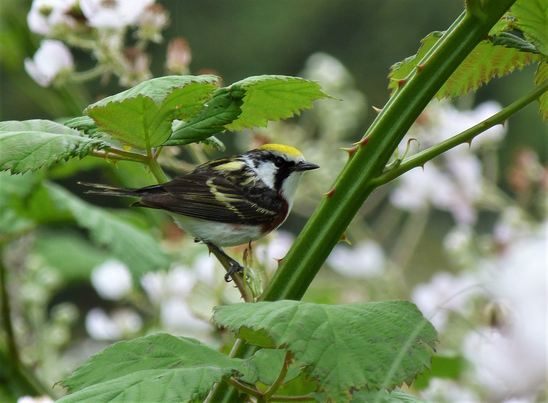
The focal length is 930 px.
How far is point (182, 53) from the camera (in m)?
0.49
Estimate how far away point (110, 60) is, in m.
0.50
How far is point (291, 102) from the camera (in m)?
0.38
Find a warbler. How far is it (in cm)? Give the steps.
Pixel: (227, 196)
Endpoints: (86, 191), (318, 167)
Size in pixels = √((318 − 86)² + (191 − 167)²) = 233 px
Real size ≈ 12.7 cm
Depth = focal length × real size ÷ size in pixels = 930 × 12.7 ÷ 233 = 50.7 cm
